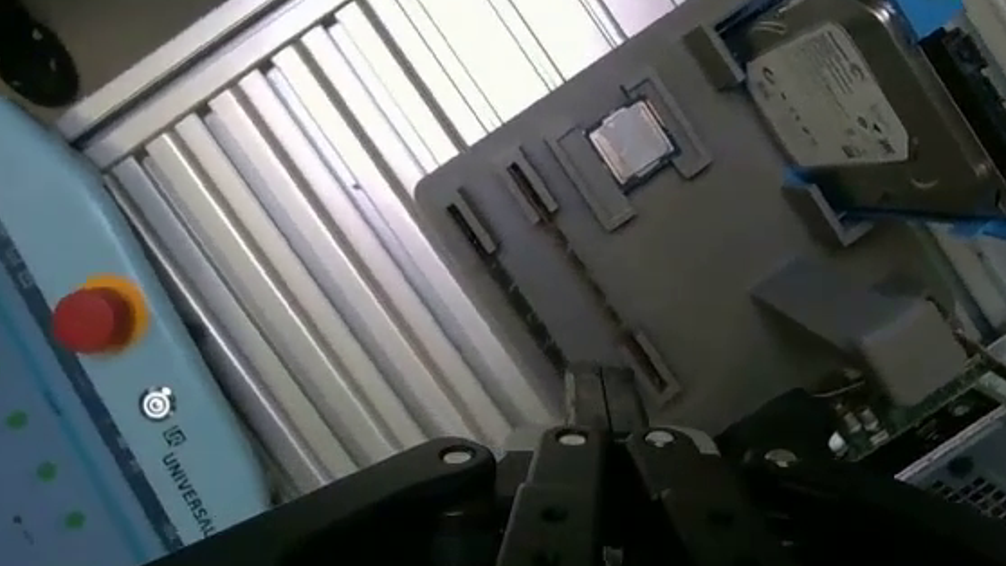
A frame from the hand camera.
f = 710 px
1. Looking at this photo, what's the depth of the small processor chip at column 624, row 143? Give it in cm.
It's roughly 35.5 centimeters from the lens.
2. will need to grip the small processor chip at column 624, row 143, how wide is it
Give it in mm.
Around 35 millimeters, I'd say.
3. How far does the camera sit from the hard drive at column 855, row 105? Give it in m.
0.271 meters.
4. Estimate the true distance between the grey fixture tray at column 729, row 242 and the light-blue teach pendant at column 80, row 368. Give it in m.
They're about 0.327 meters apart.
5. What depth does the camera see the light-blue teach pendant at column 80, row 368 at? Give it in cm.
About 34.0 centimeters.
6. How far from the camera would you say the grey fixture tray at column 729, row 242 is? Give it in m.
0.371 meters from the camera.
